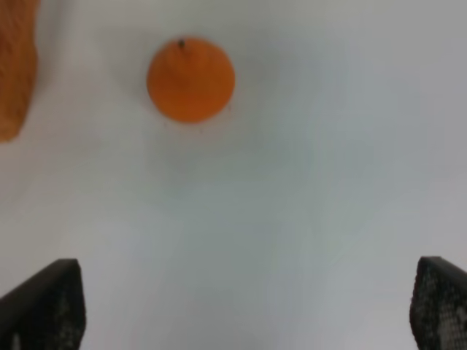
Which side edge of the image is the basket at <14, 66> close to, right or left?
left
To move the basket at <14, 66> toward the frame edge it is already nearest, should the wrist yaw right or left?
right
